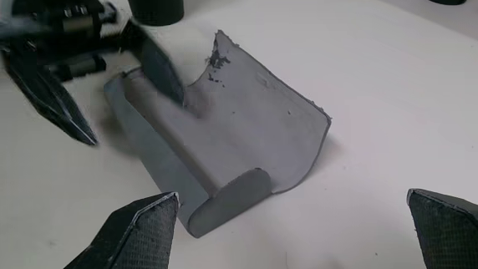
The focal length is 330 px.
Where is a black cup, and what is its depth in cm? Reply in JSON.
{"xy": [157, 5], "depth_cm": 35.3}
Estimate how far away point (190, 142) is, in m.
0.241
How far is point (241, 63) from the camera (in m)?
0.261
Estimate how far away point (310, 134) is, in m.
0.225
